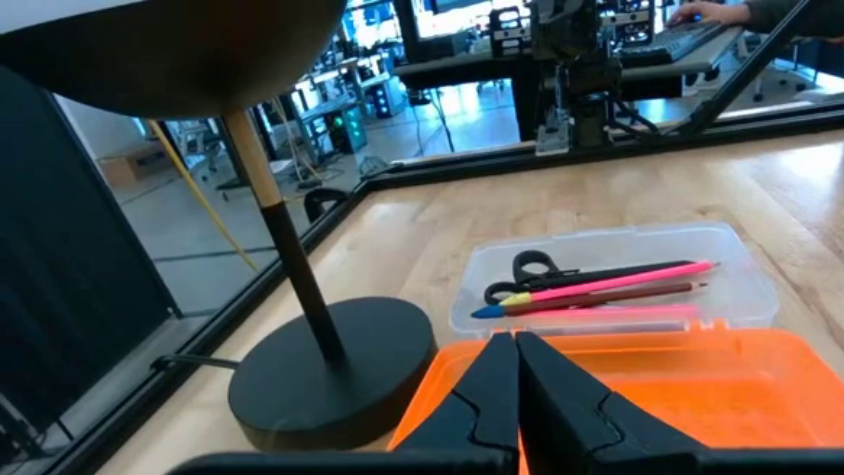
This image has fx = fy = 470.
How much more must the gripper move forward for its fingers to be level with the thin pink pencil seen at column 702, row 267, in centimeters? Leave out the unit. 22.8
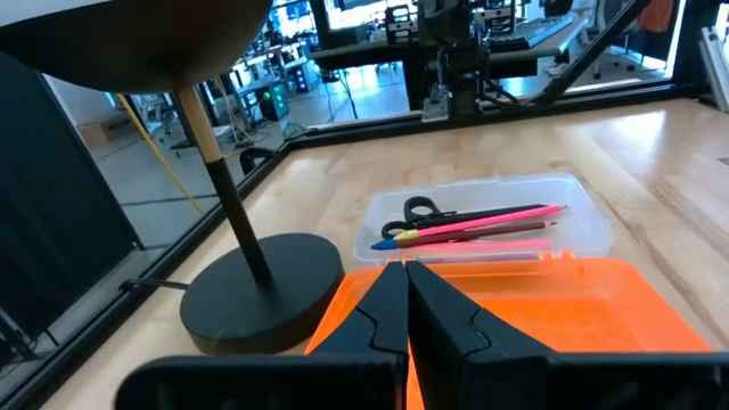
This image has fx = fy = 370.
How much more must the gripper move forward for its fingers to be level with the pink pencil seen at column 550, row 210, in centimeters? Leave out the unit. 23.9
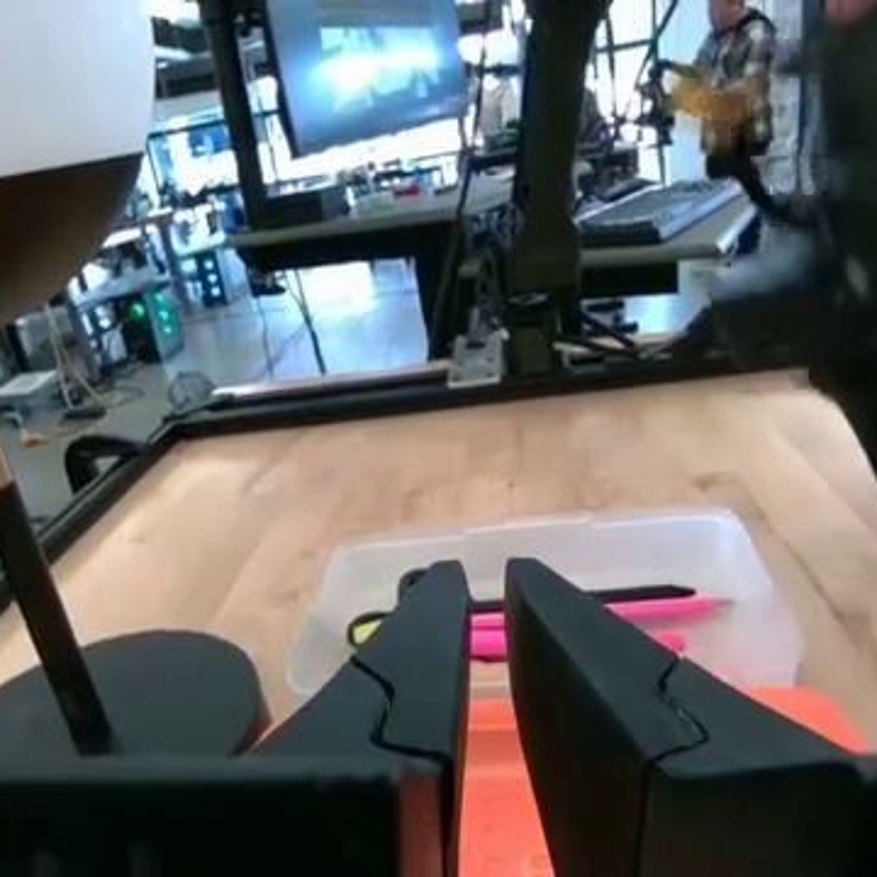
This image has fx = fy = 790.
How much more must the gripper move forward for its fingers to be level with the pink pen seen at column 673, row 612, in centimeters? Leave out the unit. 23.5
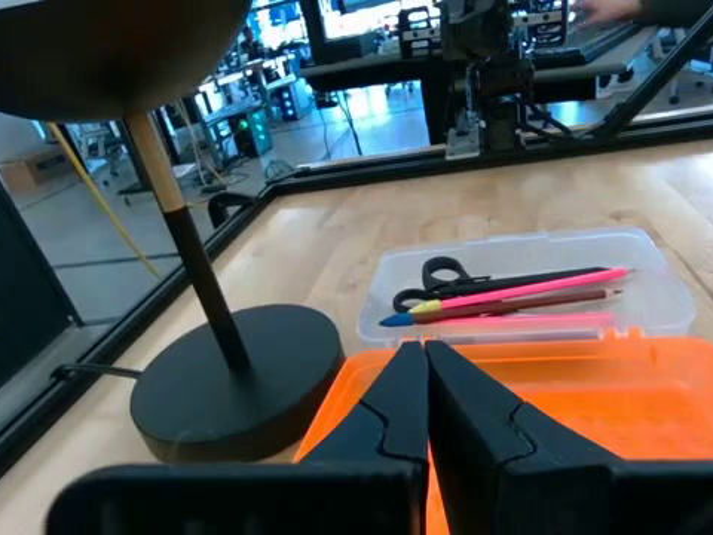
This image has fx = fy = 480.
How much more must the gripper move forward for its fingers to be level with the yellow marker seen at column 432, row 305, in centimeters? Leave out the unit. 23.2
